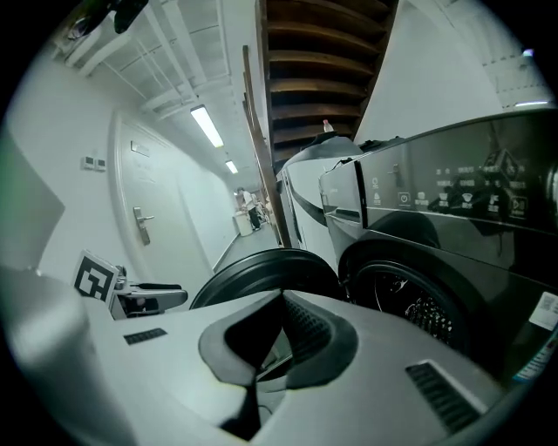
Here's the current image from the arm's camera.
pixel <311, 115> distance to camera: 1209 mm.
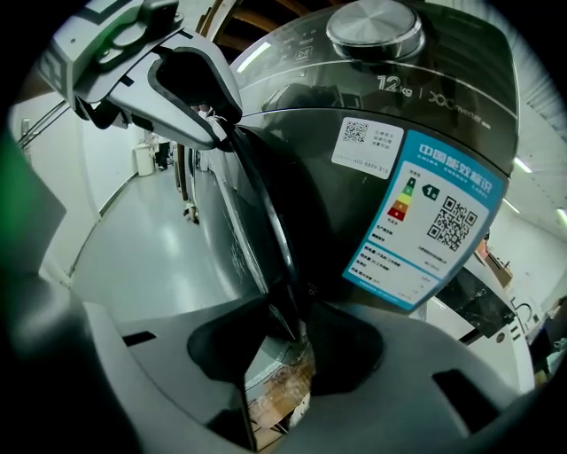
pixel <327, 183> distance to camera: 90 mm.
